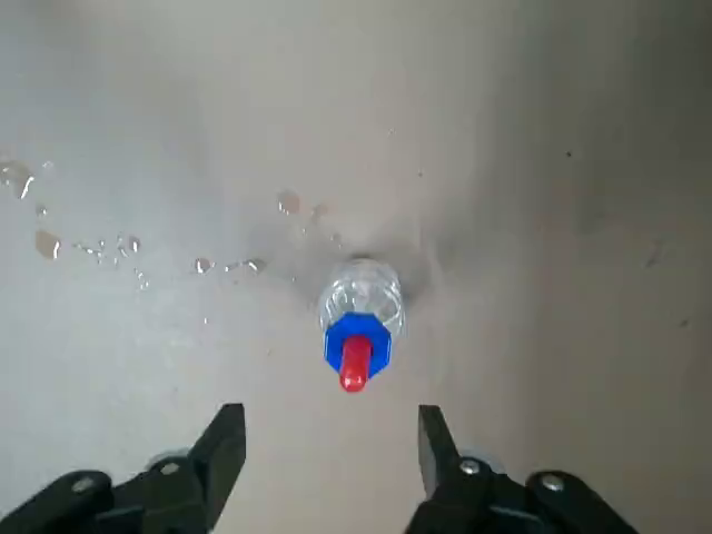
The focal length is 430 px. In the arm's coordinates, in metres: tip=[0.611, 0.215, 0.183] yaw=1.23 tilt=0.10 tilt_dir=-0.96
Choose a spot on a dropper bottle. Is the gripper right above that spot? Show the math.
Dropper bottle: pixel (359, 310)
Spot straight below the gripper: (346, 359)
Offset right in the image ~ 0.004 m
Offset up in the image ~ 0.013 m
Image right, in the arm's axes = (cos(yaw), sin(yaw)) = (cos(1.23), sin(1.23)) = (0.334, 0.942)
Image up, in the arm's axes = (-sin(yaw), cos(yaw)) = (-0.942, 0.334)
Move = offset right * image right + offset up * image up = 0.004 * (0.334, 0.942) + 0.013 * (-0.942, 0.334) = (-0.011, 0.008) m
New position = tip + move = (0.611, 0.215) + (-0.011, 0.008) = (0.600, 0.223) m
Length of the move = sqrt((-0.011)**2 + 0.008**2) = 0.014 m
Lined up (within 0.02 m)? 0.014 < 0.02, so yes
